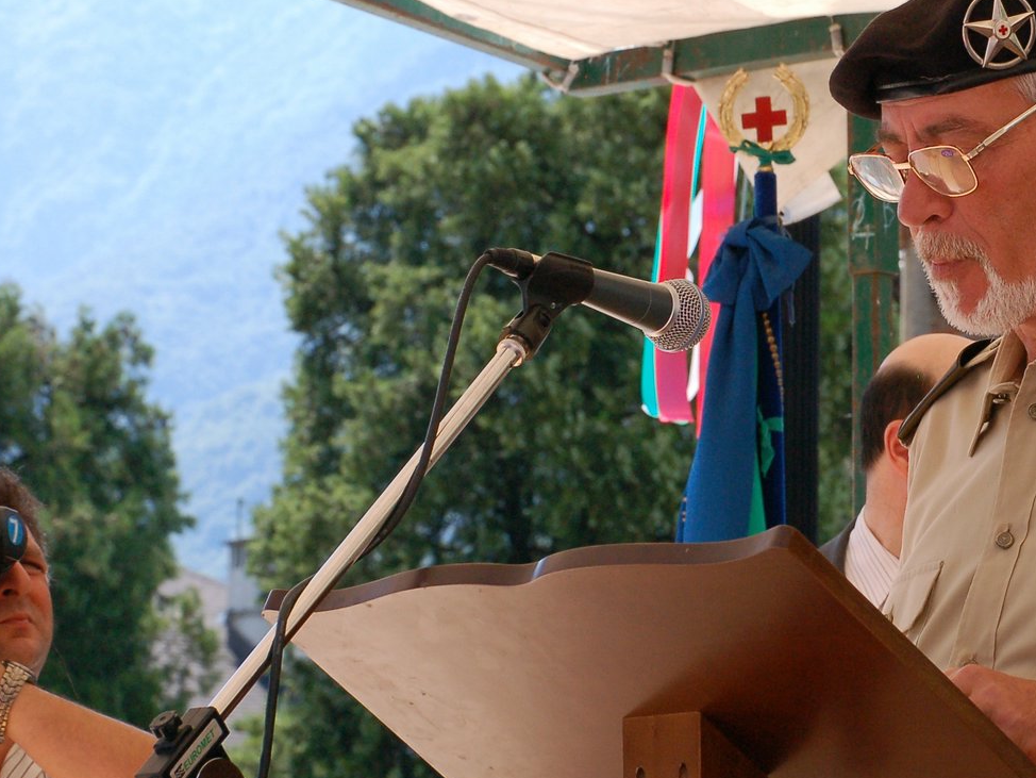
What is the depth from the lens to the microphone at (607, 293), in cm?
412.5
